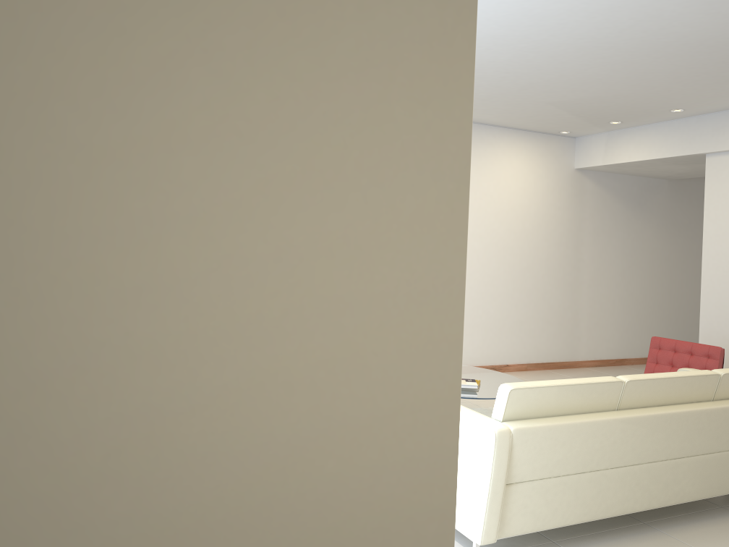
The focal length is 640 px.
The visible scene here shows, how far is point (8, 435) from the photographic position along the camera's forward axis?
0.81 metres

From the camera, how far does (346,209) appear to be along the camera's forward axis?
99 centimetres

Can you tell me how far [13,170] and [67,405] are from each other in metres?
0.31

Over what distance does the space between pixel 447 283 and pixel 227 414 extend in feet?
1.34

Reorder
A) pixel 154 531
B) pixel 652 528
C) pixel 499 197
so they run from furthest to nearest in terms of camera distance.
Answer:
pixel 499 197 → pixel 652 528 → pixel 154 531

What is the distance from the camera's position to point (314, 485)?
99 centimetres

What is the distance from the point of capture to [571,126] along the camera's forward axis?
805cm

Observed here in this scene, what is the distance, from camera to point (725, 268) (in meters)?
6.89

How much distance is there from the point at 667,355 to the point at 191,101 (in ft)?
20.2

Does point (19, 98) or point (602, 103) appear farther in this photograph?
point (602, 103)

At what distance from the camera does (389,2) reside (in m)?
1.00

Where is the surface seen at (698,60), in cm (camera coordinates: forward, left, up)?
(510, -271, 173)

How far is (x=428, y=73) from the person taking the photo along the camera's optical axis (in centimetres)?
104

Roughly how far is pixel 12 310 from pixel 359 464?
1.79 feet

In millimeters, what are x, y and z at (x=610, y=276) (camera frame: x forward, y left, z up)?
(9178, -3515, -44)

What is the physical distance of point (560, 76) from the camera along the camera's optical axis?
226 inches

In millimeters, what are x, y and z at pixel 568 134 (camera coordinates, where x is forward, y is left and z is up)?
(8554, -2751, 1880)

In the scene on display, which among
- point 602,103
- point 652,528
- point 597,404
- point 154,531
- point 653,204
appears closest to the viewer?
point 154,531

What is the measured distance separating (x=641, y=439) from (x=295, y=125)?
3.23m

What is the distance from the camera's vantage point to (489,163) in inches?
322

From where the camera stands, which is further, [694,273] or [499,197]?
[694,273]

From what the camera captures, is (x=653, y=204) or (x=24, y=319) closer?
(x=24, y=319)

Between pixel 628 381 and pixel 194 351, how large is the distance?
3105mm
